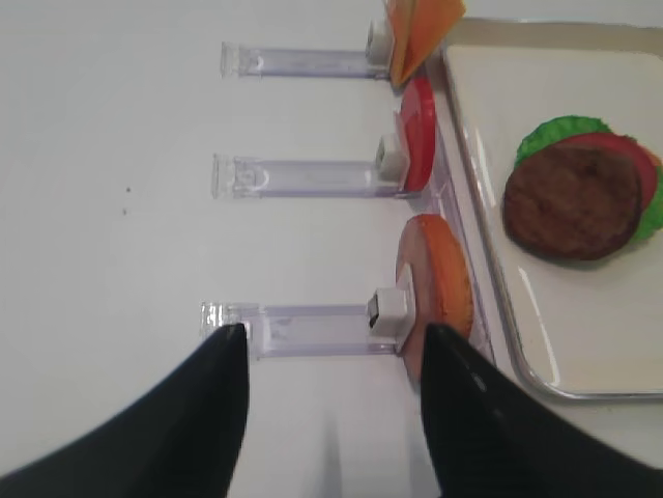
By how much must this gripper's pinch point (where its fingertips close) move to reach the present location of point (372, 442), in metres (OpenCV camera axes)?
(0.022, 0.100, 0.180)

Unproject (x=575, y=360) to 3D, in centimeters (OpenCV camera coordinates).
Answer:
(16.0, 8.8, 33.7)

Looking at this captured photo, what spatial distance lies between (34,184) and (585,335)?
0.407 metres

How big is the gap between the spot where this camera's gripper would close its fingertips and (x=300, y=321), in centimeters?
21.9

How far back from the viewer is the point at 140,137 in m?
0.411

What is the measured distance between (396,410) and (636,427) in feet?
0.491

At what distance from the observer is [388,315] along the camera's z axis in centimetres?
29.9

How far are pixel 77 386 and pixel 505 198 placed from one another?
0.317 m

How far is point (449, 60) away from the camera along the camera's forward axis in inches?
19.43

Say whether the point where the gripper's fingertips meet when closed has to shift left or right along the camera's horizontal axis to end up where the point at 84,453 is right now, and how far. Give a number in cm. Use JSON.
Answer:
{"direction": "left", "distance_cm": 3.4}

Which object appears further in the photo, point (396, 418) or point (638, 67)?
point (638, 67)

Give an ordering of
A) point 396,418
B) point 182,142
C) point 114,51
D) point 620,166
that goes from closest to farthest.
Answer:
point 396,418, point 620,166, point 182,142, point 114,51

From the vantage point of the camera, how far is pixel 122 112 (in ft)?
1.394

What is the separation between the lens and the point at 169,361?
316 millimetres

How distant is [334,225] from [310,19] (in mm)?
249

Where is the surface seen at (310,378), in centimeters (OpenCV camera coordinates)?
(-1.4, 9.5, 31.8)

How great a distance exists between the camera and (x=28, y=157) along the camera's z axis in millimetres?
392

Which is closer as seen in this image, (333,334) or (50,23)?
(333,334)

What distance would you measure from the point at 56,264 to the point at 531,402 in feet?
1.118

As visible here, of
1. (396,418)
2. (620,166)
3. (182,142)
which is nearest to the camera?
(396,418)

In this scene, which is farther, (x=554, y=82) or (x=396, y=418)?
(x=554, y=82)

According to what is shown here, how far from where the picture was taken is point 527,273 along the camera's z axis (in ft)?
1.208

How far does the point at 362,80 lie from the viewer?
470 mm

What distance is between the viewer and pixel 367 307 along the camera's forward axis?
345mm

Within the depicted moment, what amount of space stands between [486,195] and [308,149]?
5.82 inches

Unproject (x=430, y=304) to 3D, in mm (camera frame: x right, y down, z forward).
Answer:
(52, 42, 271)

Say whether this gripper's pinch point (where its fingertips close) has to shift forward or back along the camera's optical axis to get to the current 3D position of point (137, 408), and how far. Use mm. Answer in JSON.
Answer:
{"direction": "back", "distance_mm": 40}
